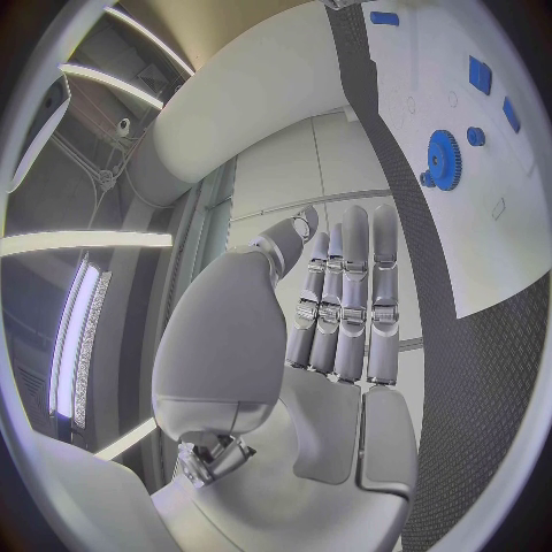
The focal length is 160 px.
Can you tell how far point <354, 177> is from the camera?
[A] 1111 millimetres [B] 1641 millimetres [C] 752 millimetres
[A]
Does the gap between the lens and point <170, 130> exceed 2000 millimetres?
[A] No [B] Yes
[A]
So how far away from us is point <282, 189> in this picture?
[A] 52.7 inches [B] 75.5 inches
[A]
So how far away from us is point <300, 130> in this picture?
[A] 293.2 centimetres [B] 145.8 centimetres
[B]
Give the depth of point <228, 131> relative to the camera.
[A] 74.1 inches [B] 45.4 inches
[B]
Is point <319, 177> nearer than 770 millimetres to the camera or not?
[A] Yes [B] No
[B]
